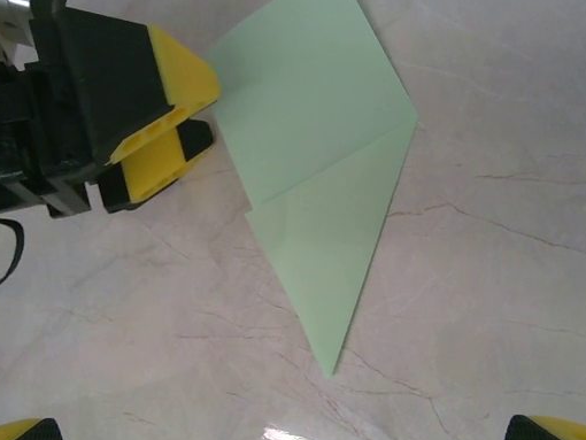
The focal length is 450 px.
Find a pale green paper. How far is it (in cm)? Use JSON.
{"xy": [313, 90], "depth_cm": 24.1}
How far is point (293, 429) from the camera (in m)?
0.238
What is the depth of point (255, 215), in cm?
25.9
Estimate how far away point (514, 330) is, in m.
0.182
